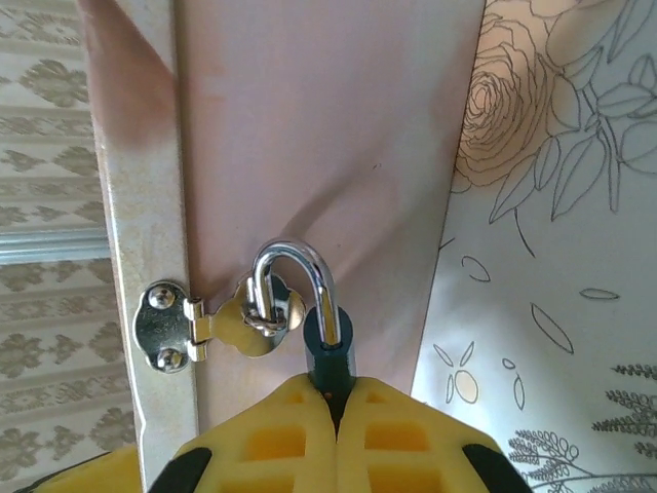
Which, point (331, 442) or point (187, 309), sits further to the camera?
point (187, 309)

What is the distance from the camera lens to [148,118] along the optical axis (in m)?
0.076

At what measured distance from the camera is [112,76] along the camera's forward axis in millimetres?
71

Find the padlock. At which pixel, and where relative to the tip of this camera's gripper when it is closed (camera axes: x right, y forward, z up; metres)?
(324, 324), offset (-0.003, -0.006, 0.019)

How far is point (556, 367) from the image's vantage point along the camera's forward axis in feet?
0.280

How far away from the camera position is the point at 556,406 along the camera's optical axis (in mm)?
86

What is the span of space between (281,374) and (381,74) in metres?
0.083

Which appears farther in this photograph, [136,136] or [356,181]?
[356,181]

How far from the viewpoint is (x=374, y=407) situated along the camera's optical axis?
7.6 cm

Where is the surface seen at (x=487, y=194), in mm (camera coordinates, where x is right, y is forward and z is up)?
(40, 102, 13)

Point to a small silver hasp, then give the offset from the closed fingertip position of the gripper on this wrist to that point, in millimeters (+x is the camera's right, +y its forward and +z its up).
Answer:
(190, 320), offset (-34, 0, 18)

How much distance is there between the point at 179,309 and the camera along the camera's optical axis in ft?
0.300

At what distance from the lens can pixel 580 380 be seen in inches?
3.17

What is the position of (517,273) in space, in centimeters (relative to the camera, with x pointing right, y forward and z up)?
(4.3, 9.3, -0.6)

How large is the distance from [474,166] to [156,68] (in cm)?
7.8

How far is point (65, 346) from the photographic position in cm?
65.4

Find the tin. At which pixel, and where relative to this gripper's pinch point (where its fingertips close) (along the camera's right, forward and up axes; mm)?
(308,123), offset (-6, -2, 64)

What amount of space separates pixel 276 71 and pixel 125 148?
0.113 feet

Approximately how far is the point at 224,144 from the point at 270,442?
60 mm

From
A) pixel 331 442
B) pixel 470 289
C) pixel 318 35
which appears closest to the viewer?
pixel 331 442
